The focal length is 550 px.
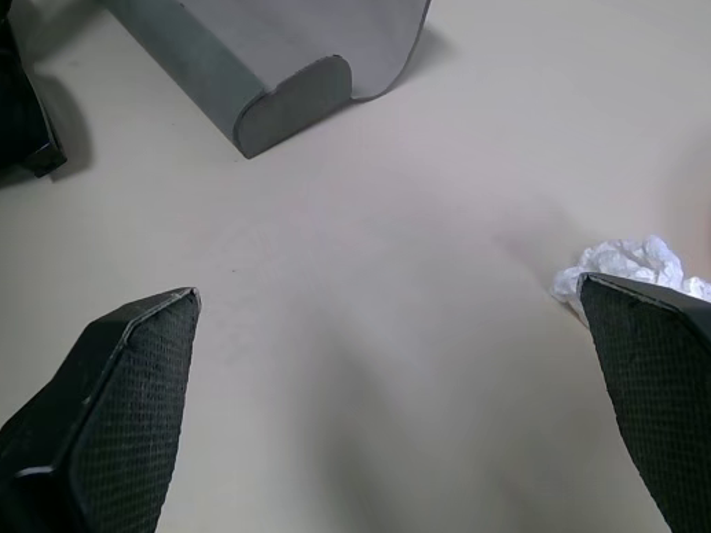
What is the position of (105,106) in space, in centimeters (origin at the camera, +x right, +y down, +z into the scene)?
(-11.1, -7.1, 23.8)

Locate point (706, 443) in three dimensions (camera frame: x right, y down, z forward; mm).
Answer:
(43, 22, 68)

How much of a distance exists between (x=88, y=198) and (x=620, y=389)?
196 millimetres

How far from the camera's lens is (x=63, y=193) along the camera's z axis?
0.210 m

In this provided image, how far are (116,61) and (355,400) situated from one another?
7.84 inches

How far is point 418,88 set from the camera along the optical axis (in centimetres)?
26.2

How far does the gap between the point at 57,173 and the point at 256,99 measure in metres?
0.087

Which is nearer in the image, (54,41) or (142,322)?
(142,322)

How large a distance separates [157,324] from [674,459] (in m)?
0.075

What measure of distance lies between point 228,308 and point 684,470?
5.68 inches

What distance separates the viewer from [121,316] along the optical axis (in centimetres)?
7.7

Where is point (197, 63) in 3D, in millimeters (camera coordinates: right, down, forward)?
(-64, -82, 219)

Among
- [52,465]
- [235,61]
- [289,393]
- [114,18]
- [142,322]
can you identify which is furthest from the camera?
[114,18]

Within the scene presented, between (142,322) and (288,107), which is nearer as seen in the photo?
(142,322)

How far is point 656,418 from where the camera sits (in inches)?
3.08

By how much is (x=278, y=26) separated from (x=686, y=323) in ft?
0.836

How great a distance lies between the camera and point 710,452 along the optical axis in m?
0.067

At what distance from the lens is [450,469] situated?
0.527ft

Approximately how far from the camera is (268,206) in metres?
0.214

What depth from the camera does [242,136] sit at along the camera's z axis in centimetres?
21.7

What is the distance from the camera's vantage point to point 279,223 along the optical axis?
21.0cm

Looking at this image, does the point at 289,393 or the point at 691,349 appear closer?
the point at 691,349

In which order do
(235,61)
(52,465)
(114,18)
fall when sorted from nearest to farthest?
(52,465)
(235,61)
(114,18)
